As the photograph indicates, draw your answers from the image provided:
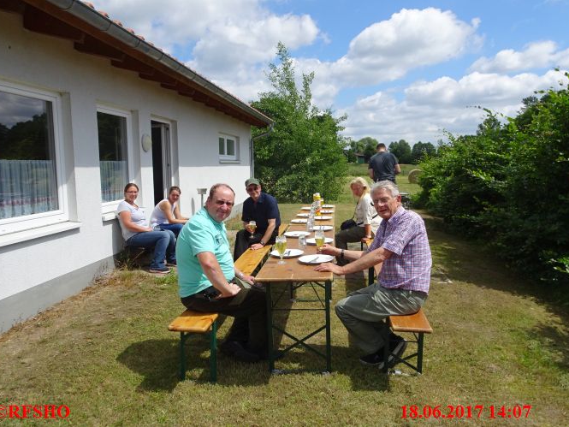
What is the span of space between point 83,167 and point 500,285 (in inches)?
217

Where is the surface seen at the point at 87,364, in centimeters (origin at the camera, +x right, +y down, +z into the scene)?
(-156, 121, 328)

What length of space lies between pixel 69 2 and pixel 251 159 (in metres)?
10.7

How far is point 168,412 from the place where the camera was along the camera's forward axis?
2.68 m

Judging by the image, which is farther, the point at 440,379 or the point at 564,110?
the point at 564,110

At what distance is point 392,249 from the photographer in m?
2.94

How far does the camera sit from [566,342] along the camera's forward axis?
362 cm

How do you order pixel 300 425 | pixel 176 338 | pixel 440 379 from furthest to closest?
pixel 176 338, pixel 440 379, pixel 300 425

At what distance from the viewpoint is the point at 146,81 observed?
641 cm

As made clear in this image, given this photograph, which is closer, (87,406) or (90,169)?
(87,406)

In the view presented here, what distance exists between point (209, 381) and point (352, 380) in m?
1.07

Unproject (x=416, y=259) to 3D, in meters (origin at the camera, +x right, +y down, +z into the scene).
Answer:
(0.99, 0.35, 3.02)

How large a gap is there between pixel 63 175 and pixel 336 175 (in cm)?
1391

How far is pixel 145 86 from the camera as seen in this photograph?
6.40 metres

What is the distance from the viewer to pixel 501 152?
7.29 metres

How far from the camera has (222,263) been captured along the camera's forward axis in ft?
10.7

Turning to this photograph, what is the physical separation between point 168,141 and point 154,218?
2010 millimetres

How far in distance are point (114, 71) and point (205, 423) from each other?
4.72 m

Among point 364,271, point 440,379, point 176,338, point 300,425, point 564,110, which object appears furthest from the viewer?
point 364,271

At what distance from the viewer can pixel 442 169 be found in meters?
10.2

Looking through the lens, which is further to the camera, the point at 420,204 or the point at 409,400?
the point at 420,204

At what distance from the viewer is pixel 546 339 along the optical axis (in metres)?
3.67

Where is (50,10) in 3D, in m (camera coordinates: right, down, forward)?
(-1.90, -1.64, 3.35)
